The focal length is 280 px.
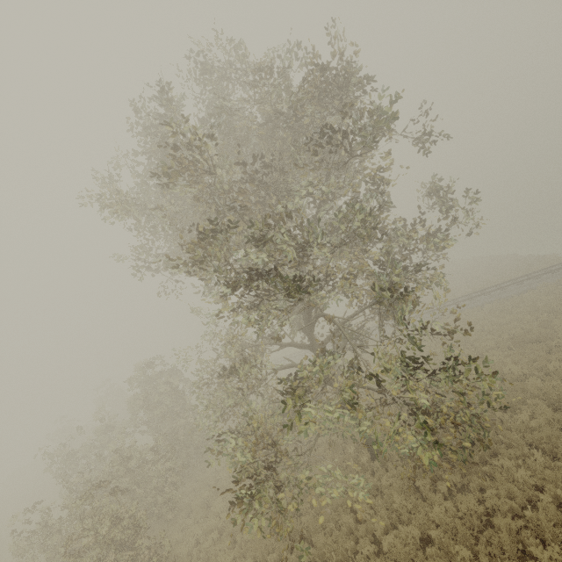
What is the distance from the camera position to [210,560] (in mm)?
10461

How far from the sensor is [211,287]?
13.2 m

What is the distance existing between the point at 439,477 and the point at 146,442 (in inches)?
1092

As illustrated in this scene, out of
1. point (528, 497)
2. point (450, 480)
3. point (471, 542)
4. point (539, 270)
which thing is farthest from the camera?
point (539, 270)

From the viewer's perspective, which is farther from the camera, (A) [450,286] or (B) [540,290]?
(A) [450,286]

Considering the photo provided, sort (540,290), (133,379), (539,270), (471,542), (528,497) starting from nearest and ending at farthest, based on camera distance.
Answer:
(471,542)
(528,497)
(133,379)
(540,290)
(539,270)

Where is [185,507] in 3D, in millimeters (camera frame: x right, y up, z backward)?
(-4908, -11694, -14477)

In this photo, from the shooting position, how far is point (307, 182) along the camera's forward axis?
7188mm

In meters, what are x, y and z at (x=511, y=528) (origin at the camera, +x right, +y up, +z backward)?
(5.61, -6.02, -6.84)

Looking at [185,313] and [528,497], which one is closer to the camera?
[528,497]

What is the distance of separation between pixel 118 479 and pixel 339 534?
435 inches

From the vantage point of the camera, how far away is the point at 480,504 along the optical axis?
830 centimetres

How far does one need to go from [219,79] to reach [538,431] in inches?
654

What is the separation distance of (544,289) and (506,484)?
19.6 meters

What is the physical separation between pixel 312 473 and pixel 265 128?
11.1 metres

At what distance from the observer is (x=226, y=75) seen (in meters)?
9.78

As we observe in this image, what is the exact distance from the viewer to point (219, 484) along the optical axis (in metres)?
14.4

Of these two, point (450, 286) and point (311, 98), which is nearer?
point (311, 98)

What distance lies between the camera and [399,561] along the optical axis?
775 cm

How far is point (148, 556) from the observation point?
1038cm
